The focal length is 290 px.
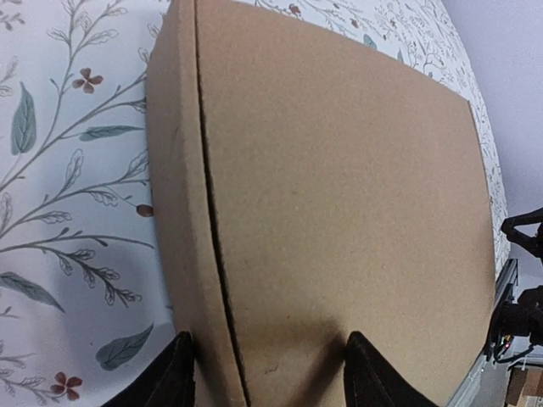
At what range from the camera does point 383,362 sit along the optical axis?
0.07 metres

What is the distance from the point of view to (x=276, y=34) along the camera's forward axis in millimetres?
95

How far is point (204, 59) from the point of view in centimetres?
7.8

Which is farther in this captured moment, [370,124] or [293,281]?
[370,124]

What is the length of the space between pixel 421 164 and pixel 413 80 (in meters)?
0.06

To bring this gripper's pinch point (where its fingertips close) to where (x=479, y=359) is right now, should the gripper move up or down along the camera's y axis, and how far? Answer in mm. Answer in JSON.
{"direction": "down", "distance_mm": 203}

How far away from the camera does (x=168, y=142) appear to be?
0.09 metres

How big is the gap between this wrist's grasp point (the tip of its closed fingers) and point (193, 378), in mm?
35

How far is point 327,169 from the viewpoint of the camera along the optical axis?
3.81 inches

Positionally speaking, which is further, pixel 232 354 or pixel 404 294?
pixel 404 294

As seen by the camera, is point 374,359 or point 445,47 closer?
point 374,359

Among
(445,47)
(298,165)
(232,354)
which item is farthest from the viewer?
(445,47)

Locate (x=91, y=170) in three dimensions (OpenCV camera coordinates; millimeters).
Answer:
(-77, -12, 109)

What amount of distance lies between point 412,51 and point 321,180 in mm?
317

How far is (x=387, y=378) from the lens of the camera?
64mm

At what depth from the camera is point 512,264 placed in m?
0.48

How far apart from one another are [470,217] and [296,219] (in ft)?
0.53

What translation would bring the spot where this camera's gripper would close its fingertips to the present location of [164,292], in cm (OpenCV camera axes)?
(-4.7, -1.1, 2.7)

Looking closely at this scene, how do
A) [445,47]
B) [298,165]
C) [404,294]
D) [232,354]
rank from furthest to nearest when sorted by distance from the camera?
[445,47] → [404,294] → [298,165] → [232,354]

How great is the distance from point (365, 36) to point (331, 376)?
278 millimetres

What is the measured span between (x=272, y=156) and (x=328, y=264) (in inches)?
1.54

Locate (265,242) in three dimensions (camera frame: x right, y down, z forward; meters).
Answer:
(-0.001, 0.012, 0.080)

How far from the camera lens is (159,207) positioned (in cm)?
10.6

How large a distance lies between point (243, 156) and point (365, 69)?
8.2cm

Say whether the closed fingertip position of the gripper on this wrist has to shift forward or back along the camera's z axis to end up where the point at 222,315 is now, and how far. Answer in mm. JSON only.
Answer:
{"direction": "back", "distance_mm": 22}

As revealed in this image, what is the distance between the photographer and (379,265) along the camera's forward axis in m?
0.10

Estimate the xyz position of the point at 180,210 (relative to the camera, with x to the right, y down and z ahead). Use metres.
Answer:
(-0.025, 0.003, 0.080)
